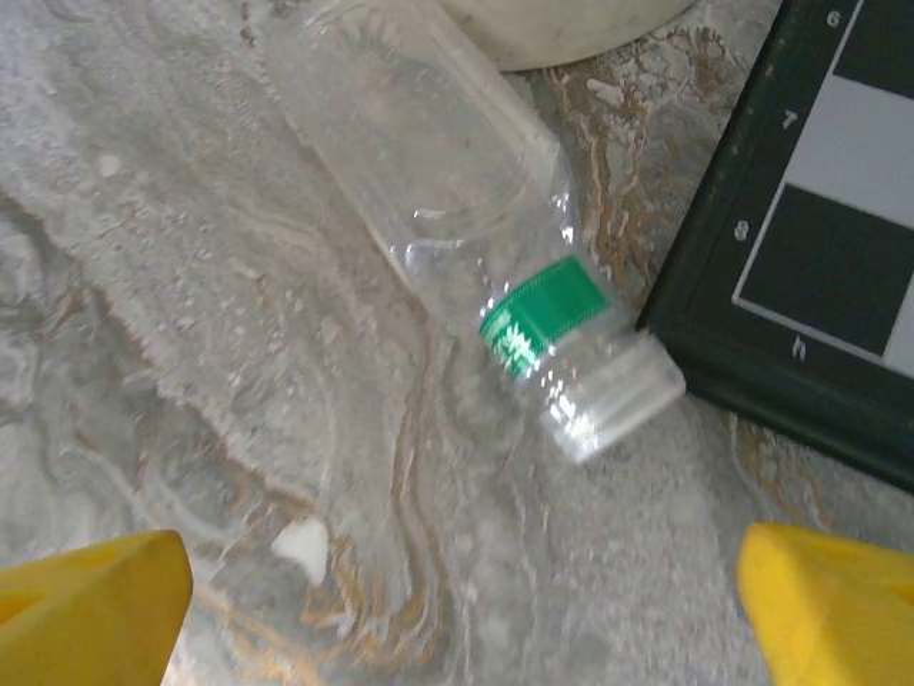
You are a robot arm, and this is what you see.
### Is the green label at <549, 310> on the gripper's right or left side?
For the green label at <549, 310>, it's right.

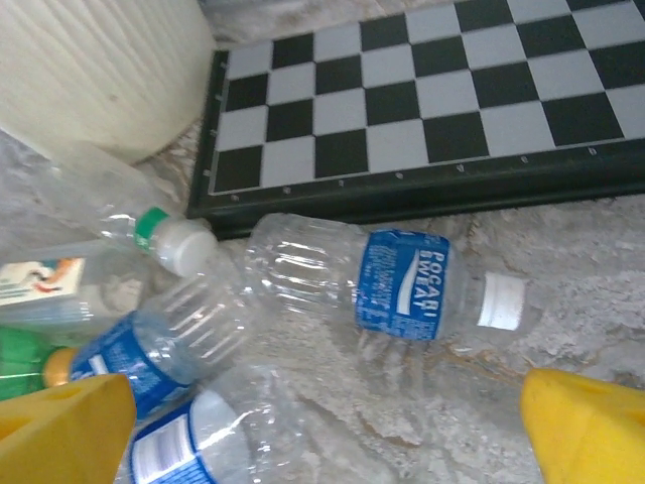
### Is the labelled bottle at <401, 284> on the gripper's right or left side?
For the labelled bottle at <401, 284>, it's right.

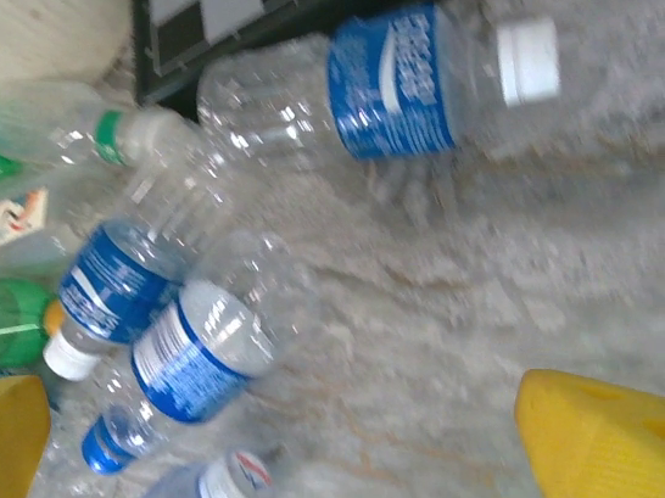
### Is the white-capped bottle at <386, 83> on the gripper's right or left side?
For the white-capped bottle at <386, 83>, it's right.

